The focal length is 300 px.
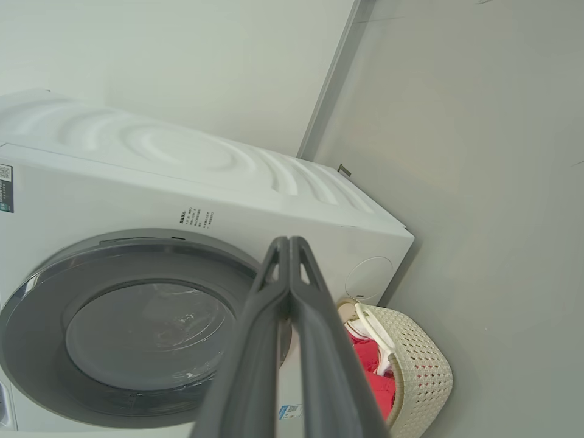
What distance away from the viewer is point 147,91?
88.7 centimetres

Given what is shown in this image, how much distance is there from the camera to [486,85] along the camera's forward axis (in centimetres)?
55.9

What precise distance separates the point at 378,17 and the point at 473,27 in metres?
0.44

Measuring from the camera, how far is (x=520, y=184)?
0.47 metres

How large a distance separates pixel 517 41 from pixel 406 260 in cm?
42.9

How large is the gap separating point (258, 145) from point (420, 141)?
1.818 feet

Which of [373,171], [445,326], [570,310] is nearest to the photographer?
[570,310]

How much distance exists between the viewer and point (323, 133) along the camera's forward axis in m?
1.16

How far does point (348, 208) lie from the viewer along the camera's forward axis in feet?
1.98

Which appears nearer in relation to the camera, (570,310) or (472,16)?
(570,310)

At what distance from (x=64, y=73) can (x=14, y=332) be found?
753 mm

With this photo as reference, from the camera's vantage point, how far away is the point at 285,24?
914mm

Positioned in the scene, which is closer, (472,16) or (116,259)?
(116,259)

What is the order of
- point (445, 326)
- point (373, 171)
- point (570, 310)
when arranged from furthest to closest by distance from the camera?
point (373, 171) > point (445, 326) > point (570, 310)

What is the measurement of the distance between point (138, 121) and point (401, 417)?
0.76 meters

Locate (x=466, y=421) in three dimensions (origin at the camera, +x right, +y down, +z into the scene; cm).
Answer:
(27.8, 32.1, 44.9)

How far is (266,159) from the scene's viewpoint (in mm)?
781

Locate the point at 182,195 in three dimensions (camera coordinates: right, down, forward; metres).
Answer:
(-0.161, -0.035, 0.432)

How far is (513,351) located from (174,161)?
1.974 ft

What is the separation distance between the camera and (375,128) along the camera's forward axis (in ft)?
2.82

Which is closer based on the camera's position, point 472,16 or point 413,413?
point 413,413

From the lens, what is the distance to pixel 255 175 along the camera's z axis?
598 mm

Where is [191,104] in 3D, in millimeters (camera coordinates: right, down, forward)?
(-314, -355, 937)
